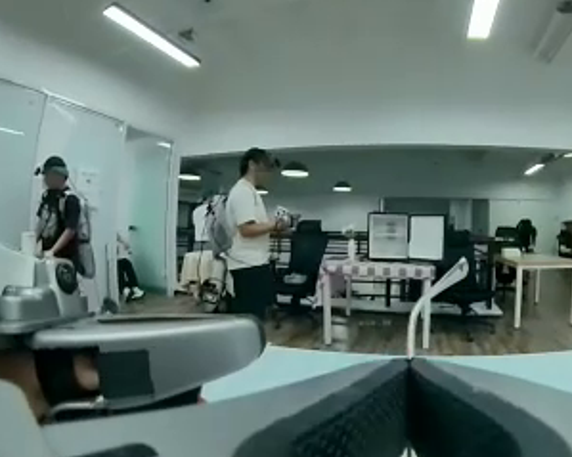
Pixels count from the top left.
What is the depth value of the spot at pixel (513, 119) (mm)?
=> The spot at pixel (513, 119) sits about 2507 mm away.
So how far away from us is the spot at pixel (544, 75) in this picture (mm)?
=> 2268 mm or so.
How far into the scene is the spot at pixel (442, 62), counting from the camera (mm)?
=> It's about 2861 mm away.
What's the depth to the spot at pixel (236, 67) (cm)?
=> I'd estimate 418.0 cm.
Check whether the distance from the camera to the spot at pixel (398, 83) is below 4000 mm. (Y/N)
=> Y
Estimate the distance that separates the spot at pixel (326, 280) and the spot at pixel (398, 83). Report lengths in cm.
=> My estimate is 253.3 cm.
